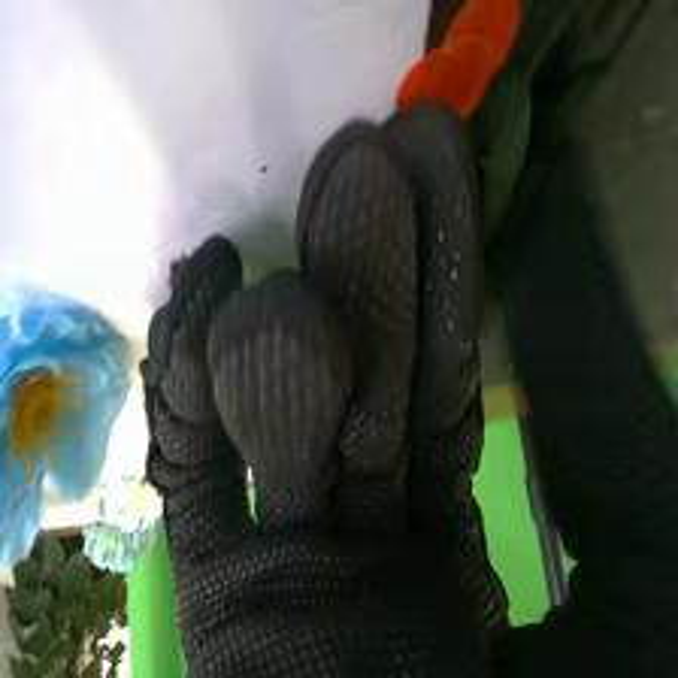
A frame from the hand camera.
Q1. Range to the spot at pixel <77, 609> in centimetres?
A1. Around 234.5 cm.

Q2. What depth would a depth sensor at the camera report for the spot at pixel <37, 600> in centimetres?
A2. It's about 226.9 cm away.

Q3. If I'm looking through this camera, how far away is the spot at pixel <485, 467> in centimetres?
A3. The spot at pixel <485, 467> sits about 117.0 cm away.

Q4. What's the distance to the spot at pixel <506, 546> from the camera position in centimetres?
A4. The depth is 111.4 cm.

